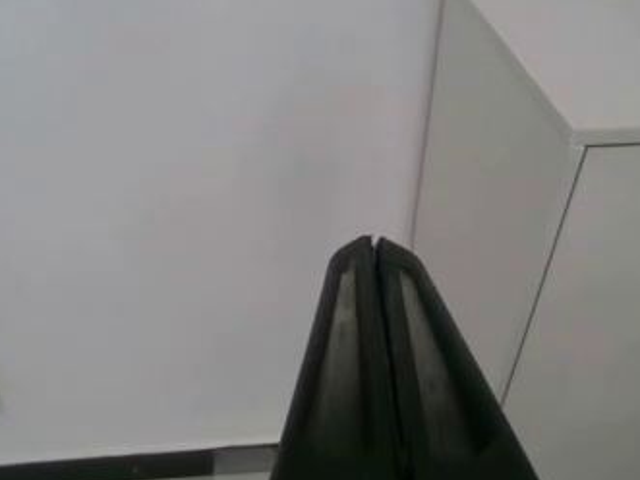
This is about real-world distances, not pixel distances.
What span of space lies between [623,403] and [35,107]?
55.0 cm

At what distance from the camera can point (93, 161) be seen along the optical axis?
0.615 m

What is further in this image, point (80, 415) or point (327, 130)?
point (80, 415)

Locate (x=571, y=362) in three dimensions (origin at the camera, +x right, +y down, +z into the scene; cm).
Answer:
(17.3, 8.5, 43.0)

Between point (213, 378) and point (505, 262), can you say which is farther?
point (213, 378)

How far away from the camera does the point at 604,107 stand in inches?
13.34

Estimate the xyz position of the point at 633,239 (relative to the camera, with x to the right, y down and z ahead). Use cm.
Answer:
(18.0, 0.0, 36.2)

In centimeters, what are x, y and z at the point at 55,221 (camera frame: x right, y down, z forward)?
(-27.1, -1.8, 65.2)

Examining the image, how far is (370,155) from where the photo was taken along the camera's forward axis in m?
0.638

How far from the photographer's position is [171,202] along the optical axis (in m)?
0.651

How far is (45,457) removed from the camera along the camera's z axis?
90.1cm

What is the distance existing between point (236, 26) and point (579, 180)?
331 mm

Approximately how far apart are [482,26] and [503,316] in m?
0.206

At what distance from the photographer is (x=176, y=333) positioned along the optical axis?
77.1 cm

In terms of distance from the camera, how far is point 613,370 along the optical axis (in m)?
0.437

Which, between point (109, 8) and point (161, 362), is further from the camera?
point (161, 362)

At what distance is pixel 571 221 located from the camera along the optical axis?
35.5 cm

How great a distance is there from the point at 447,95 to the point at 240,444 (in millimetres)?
614

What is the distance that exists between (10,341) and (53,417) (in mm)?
154

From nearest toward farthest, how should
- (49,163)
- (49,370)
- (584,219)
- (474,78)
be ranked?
1. (584,219)
2. (474,78)
3. (49,163)
4. (49,370)

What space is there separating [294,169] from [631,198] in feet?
1.172

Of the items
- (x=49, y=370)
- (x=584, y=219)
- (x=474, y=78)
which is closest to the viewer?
(x=584, y=219)

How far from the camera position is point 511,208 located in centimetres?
41.7
